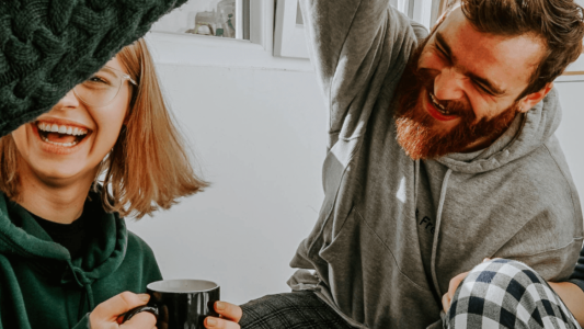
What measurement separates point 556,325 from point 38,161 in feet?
2.48

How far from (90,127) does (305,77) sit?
3.45 feet

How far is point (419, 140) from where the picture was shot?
1.31 metres

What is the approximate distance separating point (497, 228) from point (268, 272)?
827mm

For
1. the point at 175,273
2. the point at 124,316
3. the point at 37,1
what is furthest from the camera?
the point at 175,273

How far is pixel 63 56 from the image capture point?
76cm

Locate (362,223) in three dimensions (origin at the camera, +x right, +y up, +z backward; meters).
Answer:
(0.13, -0.11, -1.40)

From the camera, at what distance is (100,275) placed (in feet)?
3.57

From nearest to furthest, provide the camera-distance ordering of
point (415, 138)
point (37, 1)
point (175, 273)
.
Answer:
1. point (37, 1)
2. point (415, 138)
3. point (175, 273)

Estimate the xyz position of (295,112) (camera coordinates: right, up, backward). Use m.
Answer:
(0.01, 0.14, -2.04)

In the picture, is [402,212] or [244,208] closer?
[402,212]

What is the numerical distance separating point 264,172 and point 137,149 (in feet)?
2.57

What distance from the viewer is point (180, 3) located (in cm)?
82

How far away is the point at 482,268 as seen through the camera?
104 cm

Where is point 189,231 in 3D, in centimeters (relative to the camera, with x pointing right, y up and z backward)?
(-23, -15, -171)

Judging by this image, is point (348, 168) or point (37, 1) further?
point (348, 168)

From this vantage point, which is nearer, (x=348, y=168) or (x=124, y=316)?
(x=124, y=316)

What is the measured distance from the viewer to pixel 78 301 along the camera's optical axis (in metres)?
1.07

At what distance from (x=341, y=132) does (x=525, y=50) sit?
39cm

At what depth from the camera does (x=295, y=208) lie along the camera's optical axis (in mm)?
2067

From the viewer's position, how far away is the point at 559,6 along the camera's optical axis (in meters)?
1.32

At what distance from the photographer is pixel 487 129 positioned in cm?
135

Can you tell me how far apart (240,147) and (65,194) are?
775mm
